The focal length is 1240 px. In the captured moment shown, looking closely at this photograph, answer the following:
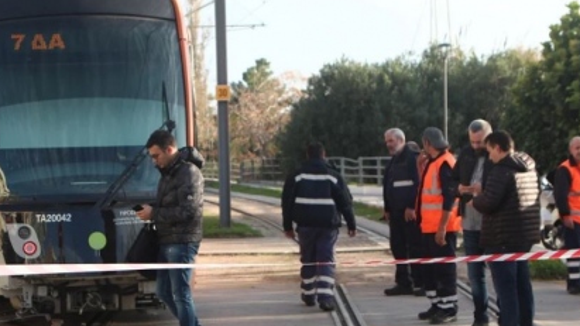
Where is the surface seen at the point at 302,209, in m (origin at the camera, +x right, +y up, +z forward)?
(0.12, -0.47, 12.69)

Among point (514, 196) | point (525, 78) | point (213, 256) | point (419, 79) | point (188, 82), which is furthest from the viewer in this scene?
point (419, 79)

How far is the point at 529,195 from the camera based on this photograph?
9738 mm

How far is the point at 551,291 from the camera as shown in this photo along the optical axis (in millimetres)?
14151

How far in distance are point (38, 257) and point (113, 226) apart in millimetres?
678

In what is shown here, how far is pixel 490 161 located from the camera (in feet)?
34.3

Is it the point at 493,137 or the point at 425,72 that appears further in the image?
the point at 425,72

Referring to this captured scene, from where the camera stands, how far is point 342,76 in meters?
58.4

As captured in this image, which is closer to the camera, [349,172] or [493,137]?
[493,137]

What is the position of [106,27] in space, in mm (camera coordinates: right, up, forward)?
(-1682, 1244, 11310)

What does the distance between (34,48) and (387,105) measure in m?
47.4

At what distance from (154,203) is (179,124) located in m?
1.55

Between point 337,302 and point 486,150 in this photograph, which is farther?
point 337,302

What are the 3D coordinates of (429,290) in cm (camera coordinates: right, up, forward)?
(130, -119, 1192)

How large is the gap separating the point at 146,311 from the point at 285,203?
1836 mm

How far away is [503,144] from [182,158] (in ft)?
8.01

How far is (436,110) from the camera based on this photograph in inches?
2343

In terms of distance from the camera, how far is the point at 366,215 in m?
29.0

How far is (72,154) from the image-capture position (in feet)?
35.6

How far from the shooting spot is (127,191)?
10.7 meters

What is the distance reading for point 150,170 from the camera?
10.9 meters

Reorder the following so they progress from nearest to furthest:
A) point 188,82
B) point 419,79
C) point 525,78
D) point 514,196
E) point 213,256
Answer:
point 514,196
point 188,82
point 213,256
point 525,78
point 419,79

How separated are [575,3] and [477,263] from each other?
1282 inches
